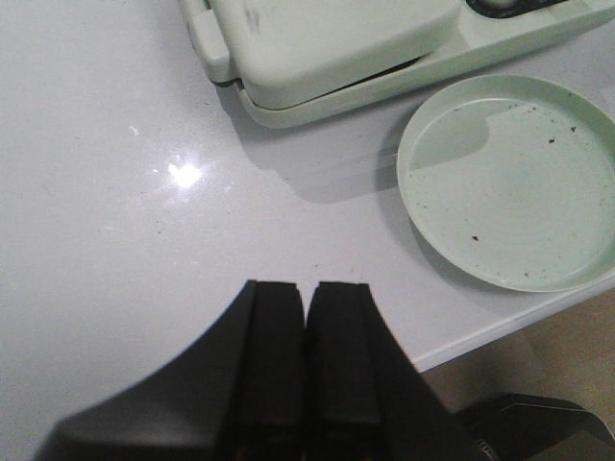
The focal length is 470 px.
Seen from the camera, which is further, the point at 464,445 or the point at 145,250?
the point at 145,250

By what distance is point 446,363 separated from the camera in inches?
13.15

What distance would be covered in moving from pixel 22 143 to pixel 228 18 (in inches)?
8.47

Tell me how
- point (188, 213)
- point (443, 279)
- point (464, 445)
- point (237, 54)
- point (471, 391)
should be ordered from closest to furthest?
point (464, 445)
point (237, 54)
point (443, 279)
point (188, 213)
point (471, 391)

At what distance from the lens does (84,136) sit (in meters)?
0.409

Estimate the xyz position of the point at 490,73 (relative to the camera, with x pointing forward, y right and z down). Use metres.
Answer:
(0.421, 0.162, -0.121)

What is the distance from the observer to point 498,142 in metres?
0.392

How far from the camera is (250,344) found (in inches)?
3.52

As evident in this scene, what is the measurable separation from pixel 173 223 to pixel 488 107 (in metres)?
0.281

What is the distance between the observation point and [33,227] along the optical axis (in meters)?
0.376

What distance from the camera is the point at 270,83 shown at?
0.323 m

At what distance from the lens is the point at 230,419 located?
6.9 cm

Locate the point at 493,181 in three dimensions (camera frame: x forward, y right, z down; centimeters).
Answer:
(37.9, 14.8, -2.3)

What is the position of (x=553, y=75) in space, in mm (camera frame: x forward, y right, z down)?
(422, 218, -119)

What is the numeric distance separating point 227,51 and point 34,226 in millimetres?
207

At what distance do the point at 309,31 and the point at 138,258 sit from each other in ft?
0.695

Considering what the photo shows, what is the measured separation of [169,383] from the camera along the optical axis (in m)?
0.073

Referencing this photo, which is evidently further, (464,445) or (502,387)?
(502,387)

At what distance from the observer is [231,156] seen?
0.399 m

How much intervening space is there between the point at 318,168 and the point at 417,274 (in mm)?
117

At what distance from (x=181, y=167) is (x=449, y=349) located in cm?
25.3

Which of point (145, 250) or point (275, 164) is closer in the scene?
point (145, 250)

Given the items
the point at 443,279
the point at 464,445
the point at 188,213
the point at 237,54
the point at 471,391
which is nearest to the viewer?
the point at 464,445
